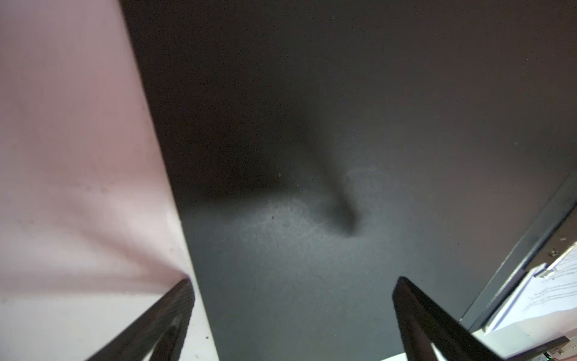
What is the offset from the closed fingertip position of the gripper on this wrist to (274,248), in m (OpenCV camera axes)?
(-0.006, -0.018, 0.005)

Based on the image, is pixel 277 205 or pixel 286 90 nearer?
pixel 286 90

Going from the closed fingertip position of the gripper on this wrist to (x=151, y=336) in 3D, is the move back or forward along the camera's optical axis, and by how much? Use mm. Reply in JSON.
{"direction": "back", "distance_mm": 26}

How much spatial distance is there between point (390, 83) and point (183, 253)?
4.13 inches

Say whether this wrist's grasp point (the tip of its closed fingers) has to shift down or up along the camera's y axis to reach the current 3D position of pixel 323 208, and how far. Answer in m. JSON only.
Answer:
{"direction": "up", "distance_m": 0.038}

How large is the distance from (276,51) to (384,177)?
70 millimetres

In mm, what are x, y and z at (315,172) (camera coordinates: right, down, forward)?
(11, -2, 84)

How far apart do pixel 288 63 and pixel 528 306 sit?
16.02 inches

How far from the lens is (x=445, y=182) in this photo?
0.354ft

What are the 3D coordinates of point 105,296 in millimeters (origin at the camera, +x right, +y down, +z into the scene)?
(-79, 47, 86)

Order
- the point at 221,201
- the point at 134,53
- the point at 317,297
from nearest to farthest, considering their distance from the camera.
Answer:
the point at 134,53 < the point at 221,201 < the point at 317,297

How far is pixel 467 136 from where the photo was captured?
0.317 feet

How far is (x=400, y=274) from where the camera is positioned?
0.460ft

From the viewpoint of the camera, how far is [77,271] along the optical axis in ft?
0.254

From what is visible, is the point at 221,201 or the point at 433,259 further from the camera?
the point at 433,259

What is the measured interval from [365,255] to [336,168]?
6.3 centimetres

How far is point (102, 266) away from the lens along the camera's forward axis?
0.260ft

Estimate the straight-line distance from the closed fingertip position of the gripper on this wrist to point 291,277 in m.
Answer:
0.018

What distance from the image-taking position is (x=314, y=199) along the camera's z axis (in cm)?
9.1

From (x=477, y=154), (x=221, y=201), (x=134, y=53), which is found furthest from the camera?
(x=477, y=154)

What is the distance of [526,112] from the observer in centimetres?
10.0

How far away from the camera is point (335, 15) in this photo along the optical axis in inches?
2.37

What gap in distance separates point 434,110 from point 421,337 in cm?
8.7

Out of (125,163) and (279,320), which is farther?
(279,320)

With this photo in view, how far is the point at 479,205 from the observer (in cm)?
12.5

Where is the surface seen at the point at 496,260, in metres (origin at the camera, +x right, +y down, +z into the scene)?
(0.179, 0.067, 0.173)

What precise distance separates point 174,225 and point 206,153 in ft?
0.105
